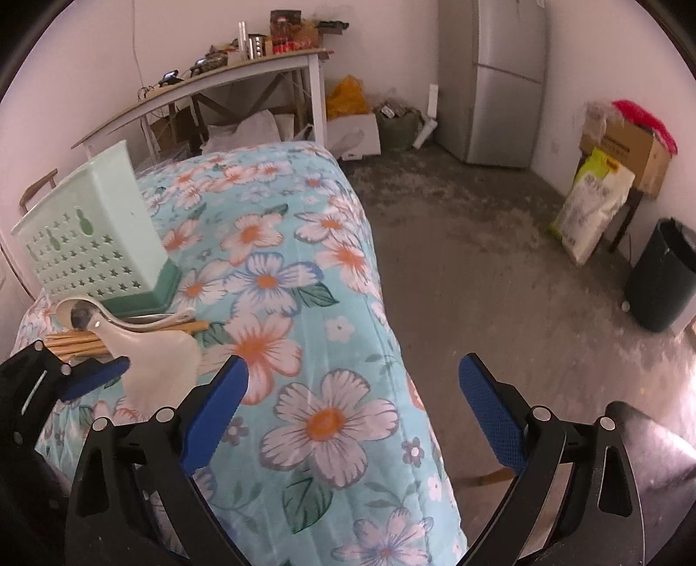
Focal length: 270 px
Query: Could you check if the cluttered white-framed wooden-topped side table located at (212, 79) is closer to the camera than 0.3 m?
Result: no
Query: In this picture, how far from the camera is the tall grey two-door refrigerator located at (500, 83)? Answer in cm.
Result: about 111.3 cm
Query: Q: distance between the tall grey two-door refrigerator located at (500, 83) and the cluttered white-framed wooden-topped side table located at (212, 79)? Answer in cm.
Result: about 158.0 cm
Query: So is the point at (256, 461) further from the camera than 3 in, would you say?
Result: yes
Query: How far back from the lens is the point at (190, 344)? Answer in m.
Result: about 0.152 m
